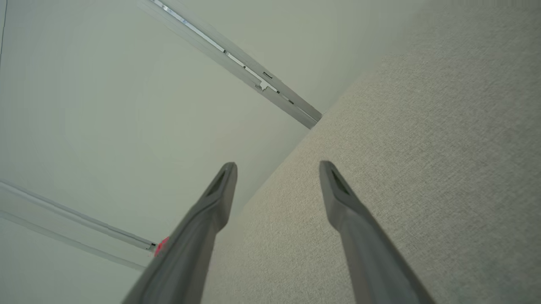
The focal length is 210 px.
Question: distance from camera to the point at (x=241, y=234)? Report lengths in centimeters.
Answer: It's roughly 46.3 centimeters from the lens.

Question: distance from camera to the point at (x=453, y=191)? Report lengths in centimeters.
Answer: It's roughly 16.7 centimeters from the lens.

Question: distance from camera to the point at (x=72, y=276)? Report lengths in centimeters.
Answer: It's roughly 77.3 centimeters from the lens.

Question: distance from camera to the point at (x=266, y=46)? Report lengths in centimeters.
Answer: It's roughly 66.1 centimeters from the lens.

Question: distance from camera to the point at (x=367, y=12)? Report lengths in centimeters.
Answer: It's roughly 61.6 centimeters from the lens.

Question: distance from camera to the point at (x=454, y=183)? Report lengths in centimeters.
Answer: It's roughly 16.9 centimeters from the lens.

